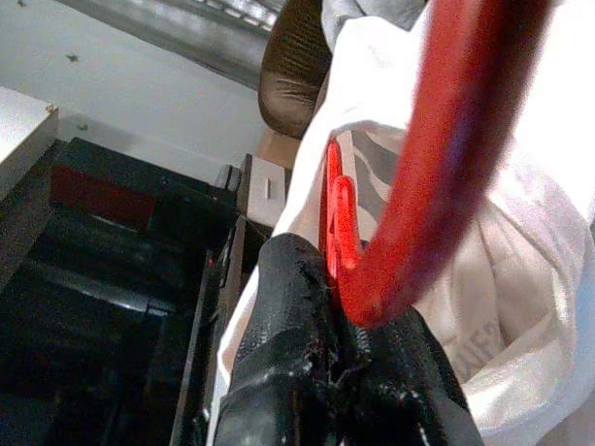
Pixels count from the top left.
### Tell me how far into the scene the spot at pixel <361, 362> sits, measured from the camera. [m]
approximately 0.061 m

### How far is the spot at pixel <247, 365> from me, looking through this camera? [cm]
approximately 6.0 cm

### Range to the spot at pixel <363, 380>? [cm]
approximately 6.0 cm

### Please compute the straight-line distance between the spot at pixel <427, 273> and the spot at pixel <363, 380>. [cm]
approximately 1.9 cm

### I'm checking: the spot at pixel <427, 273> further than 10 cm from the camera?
no

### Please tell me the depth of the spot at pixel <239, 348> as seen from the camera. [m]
approximately 0.065 m

